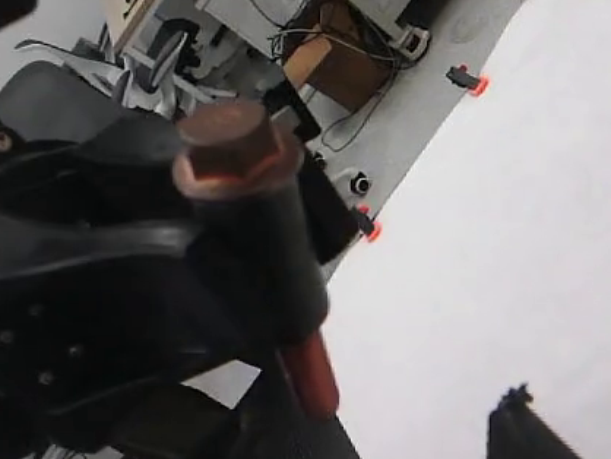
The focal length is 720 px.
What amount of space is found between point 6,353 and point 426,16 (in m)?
2.860

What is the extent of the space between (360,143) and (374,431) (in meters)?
2.261

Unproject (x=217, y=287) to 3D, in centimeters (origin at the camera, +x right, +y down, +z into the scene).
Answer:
(-1.2, 0.8, 10.3)

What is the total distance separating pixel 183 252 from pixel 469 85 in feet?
2.020

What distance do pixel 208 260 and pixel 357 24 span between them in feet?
9.159

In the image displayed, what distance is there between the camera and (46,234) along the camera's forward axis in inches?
4.41

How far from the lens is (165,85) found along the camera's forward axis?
3037 millimetres

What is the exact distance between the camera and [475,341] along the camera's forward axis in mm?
506

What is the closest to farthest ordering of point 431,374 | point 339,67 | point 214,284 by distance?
point 214,284 → point 431,374 → point 339,67

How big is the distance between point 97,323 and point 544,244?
43.1cm

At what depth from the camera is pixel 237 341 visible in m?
0.111

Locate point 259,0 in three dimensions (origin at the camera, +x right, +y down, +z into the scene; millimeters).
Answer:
(-187, -944, 3015)

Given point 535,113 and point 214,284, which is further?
point 535,113

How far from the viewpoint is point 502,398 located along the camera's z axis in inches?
18.14

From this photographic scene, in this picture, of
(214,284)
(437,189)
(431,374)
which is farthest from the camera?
(437,189)

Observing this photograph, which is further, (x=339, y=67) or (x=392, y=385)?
(x=339, y=67)

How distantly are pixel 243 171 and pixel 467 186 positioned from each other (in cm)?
52.8

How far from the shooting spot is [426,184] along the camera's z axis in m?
0.657

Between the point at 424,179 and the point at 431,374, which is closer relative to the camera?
the point at 431,374

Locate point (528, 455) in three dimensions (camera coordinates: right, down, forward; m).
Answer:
(0.030, 0.030, 0.094)

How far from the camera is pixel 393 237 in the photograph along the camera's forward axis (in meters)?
0.658

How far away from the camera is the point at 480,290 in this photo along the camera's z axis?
1.733ft

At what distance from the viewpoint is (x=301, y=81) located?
271.1 centimetres
